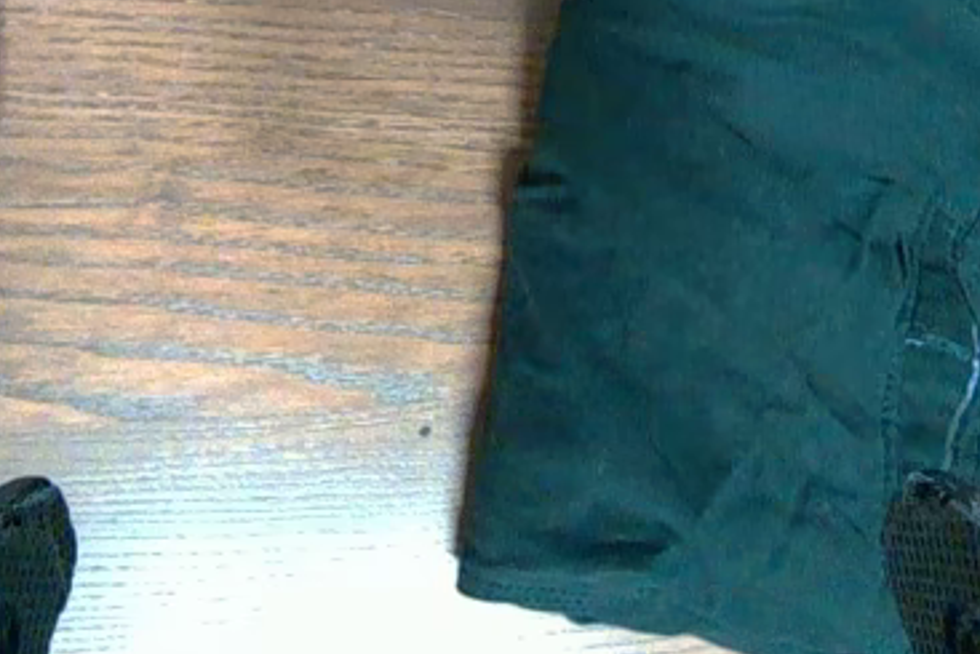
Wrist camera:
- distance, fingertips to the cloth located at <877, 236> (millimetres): 278
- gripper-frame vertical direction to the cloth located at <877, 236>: down
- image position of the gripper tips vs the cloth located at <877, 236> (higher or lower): lower
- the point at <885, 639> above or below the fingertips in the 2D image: below
